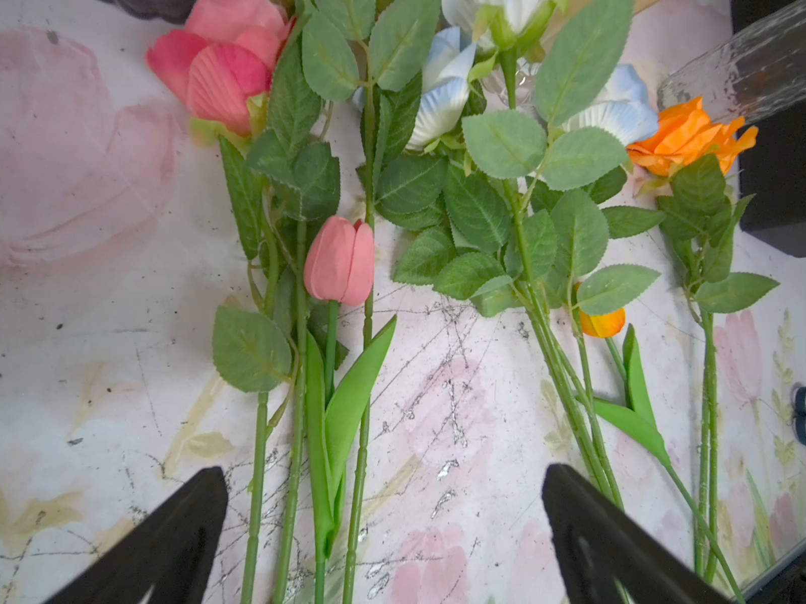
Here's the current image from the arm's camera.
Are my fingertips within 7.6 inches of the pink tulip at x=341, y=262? Yes.
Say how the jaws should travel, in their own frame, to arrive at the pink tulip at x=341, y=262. 0.9 inches left / 0.9 inches up / 3.8 inches forward.
